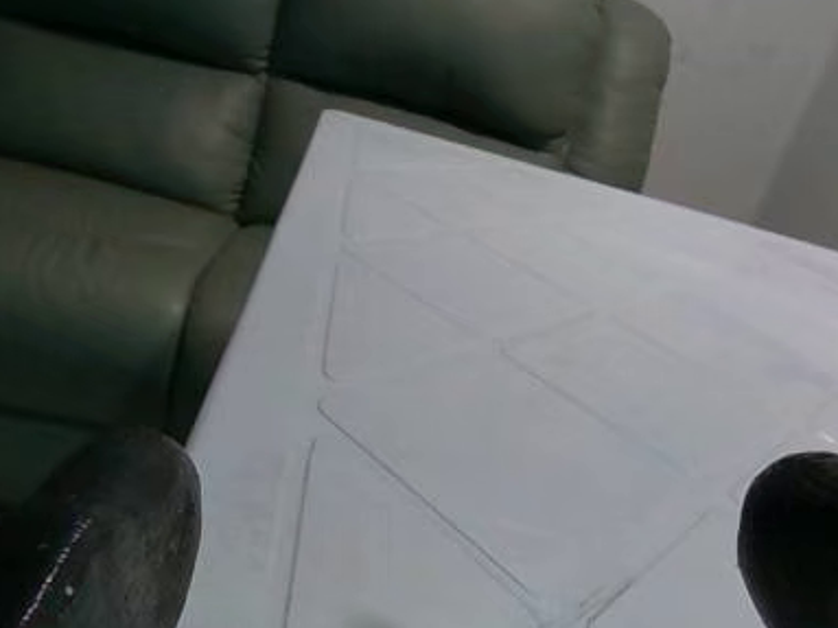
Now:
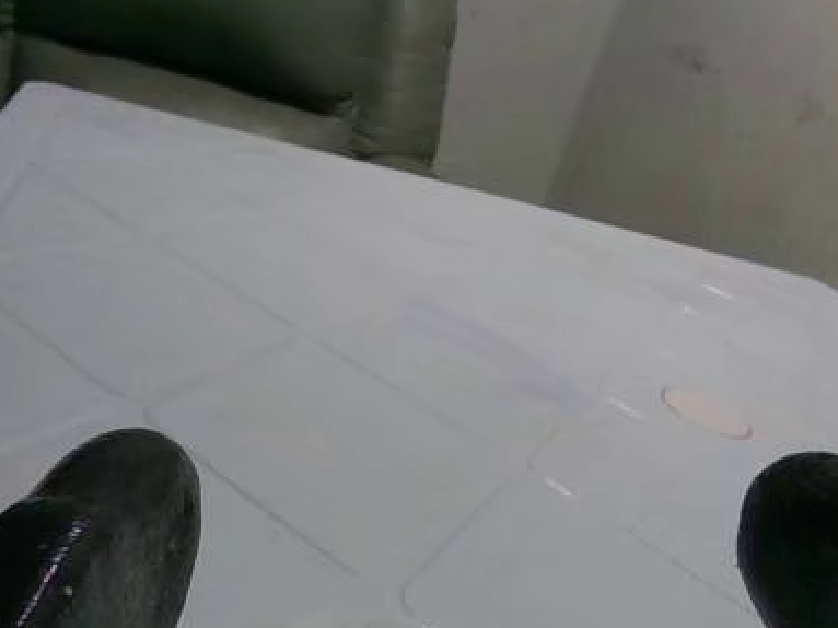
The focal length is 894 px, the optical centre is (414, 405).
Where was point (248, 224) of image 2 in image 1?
[527, 227]
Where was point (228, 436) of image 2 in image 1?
[567, 375]
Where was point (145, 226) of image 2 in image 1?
[450, 222]
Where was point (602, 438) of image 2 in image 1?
out of view
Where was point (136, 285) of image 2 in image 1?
[460, 264]
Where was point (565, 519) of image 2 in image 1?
out of view
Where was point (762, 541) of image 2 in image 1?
on the gripper
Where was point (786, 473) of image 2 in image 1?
on the gripper
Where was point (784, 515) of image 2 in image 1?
on the gripper
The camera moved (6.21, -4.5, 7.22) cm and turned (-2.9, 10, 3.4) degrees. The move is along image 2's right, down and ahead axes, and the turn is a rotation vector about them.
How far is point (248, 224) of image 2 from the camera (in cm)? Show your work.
Match in image 1: (527, 227)
Lens distortion: small
Corrected for the turn = (527, 227) rotated by (2.9, -10, -3.4) degrees = (359, 179)
Parallax in x = 359 − 248 = 111 px
Pixels from centre = 359 − 414 = -55 px
Depth = (focal length × move right − pixels from centre × move ahead) ÷ parallax = (894 × 6.21 − (-55) × 7.22) ÷ 111 = (5551.74 − (-397.1)) ÷ 111 = 5948.84 ÷ 111 = 53.6 cm
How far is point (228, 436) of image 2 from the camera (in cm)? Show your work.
Match in image 1: (567, 375)
Lens distortion: small
Corrected for the turn = (567, 375) rotated by (2.9, -10, -3.4) degrees = (406, 326)
Parallax in x = 406 − 228 = 178 px
Pixels from centre = 406 − 414 = -8 px
Depth = (focal length × move right − pixels from centre × move ahead) ÷ parallax = (894 × 6.21 − (-8) × 7.22) ÷ 178 = (5551.74 − (-57.76)) ÷ 178 = 5609.5 ÷ 178 = 31.5 cm
